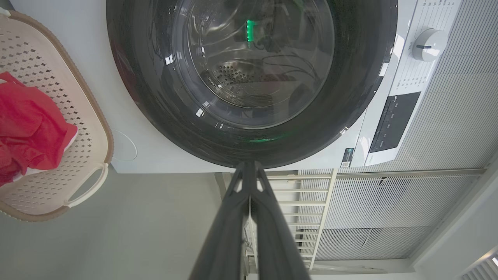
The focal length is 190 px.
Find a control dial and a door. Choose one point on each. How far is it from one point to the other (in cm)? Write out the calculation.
Control dial: pixel (425, 44), depth ~ 33.5 cm
Door: pixel (350, 97), depth ~ 36.7 cm
Difference across the image ~ 16.0 cm
Depth difference = 36.7 - 33.5 = 3.2 cm
Total distance = sqrt(difference across the image**2 + depth difference**2) = sqrt(16.0**2 + 3.2**2) = 16.3 cm
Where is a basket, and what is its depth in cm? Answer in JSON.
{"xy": [97, 132], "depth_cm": 40.4}
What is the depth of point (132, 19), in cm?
30.1
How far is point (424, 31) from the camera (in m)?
0.34
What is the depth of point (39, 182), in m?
0.33
